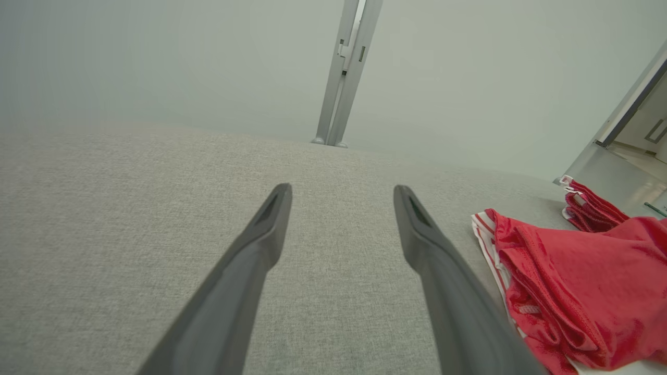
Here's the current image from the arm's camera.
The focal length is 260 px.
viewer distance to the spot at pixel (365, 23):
57.8 cm
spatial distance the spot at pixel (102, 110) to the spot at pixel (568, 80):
128.7 cm
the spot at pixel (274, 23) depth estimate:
55.5 cm
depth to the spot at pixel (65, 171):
23.1 cm
